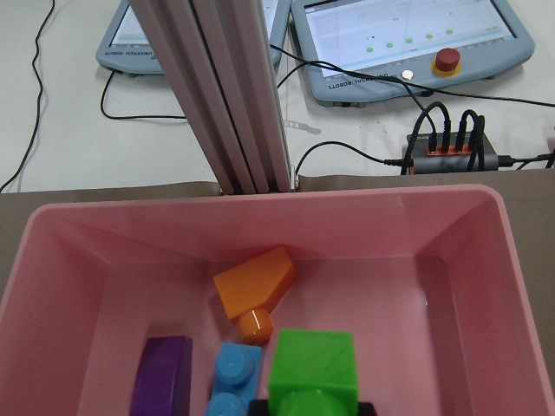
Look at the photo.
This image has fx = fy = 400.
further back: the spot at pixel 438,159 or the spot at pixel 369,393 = spot at pixel 438,159
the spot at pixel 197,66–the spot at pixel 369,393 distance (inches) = 10
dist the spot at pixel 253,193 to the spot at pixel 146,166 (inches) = 10
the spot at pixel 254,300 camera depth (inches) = 12
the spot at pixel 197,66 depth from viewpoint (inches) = 9
